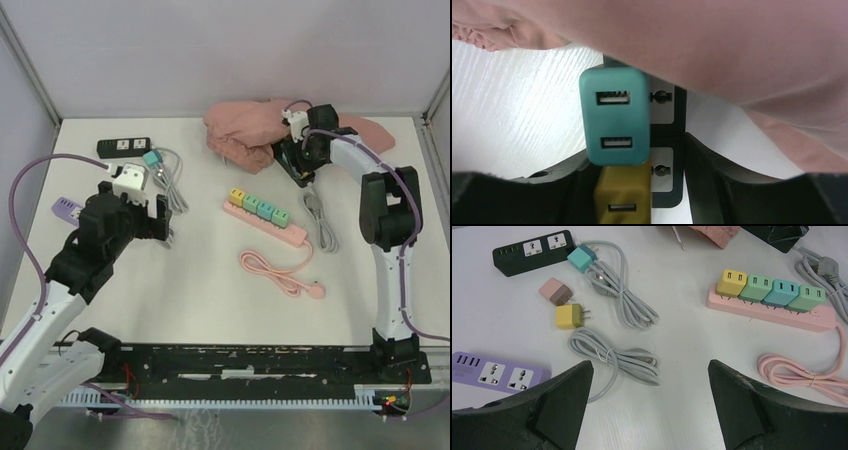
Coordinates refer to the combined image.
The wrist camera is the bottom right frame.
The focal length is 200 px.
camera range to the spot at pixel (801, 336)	38 centimetres
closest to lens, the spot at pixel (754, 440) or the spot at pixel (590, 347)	The spot at pixel (754, 440)
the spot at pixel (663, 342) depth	37 centimetres
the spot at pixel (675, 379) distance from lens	35 centimetres
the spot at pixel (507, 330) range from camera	38 centimetres
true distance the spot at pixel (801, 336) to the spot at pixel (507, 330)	55 centimetres
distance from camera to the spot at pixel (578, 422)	12 centimetres
